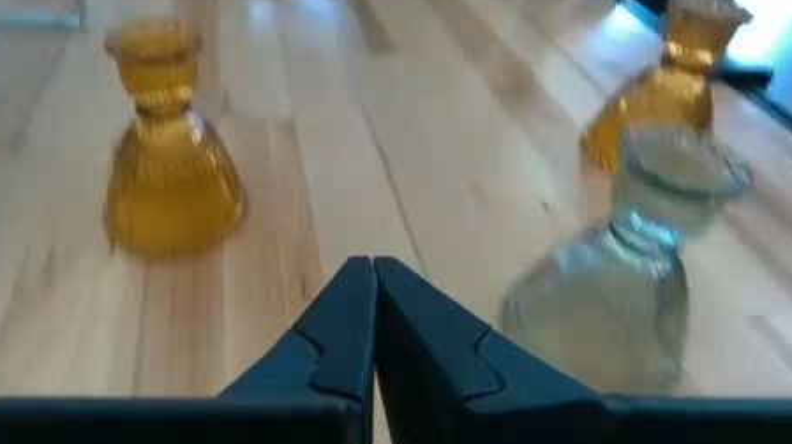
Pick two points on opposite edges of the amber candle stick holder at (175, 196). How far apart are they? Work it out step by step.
True span: about 10.5 cm
Opposite edges: (174, 20), (174, 254)
Span in the image = 254 - 20 = 234 px
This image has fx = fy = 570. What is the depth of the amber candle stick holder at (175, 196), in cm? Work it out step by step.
Distance from the camera = focal length * true span / span in the image = 570 * 10.5 / 234 = 25.6 cm
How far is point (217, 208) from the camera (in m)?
0.270
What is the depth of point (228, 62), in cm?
42.0
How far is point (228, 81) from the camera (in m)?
0.396
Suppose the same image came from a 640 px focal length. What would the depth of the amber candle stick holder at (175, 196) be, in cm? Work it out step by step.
Distance from the camera = focal length * true span / span in the image = 640 * 10.5 / 234 = 28.7 cm
